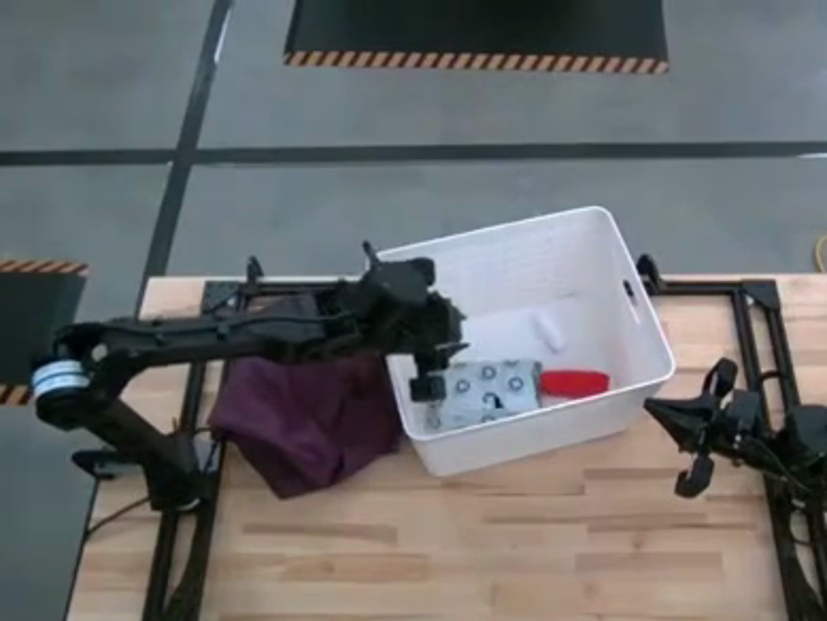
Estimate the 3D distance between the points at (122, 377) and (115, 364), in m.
0.024
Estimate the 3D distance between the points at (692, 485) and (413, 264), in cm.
43.7
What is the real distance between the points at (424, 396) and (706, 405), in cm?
36.0
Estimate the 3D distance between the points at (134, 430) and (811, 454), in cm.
79.6
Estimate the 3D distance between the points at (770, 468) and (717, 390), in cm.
11.9
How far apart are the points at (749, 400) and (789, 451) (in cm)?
7.8
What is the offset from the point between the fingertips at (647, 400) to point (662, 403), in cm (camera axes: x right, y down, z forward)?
1.7, 0.3, -0.7
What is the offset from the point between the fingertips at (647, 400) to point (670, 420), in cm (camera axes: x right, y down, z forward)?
2.6, 2.4, -1.4
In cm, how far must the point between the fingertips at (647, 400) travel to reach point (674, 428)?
5.0
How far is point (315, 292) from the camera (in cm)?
77.0
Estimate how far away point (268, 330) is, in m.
0.730
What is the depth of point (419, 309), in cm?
81.5
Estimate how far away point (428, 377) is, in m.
0.854
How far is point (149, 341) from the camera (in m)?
0.684
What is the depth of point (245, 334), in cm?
72.3
